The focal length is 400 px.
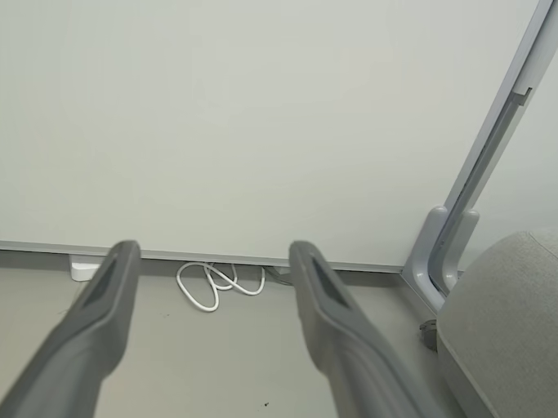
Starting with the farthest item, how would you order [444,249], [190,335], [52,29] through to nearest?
[444,249] → [190,335] → [52,29]

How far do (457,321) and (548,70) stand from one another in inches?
19.33

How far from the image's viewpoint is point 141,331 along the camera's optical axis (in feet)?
2.29

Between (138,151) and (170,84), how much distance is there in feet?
0.43

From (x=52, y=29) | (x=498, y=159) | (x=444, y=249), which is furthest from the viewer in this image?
(x=444, y=249)

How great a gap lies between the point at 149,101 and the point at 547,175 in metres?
0.83

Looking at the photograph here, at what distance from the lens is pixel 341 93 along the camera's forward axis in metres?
0.72

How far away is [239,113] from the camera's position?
27.36 inches

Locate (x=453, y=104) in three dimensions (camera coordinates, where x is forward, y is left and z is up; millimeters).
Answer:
(780, -318, 191)

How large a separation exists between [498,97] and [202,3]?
56.6 centimetres

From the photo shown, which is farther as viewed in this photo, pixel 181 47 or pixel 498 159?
pixel 498 159

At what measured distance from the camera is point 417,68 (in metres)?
0.73

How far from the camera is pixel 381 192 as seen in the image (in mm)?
843

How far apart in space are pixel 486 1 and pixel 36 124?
2.519 feet

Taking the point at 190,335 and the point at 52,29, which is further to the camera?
the point at 190,335

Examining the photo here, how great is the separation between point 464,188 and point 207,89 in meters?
0.58

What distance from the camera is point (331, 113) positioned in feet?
2.41

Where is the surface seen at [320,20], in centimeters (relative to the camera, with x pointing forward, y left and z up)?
(65.1, -6.4, 29.7)

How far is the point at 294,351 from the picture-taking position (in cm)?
74.8

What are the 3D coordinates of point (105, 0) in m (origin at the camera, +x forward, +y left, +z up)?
(0.564, 0.252, 0.307)

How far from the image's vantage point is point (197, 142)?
27.66 inches

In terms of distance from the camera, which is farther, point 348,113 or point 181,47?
point 348,113

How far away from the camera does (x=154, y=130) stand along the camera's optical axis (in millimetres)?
673
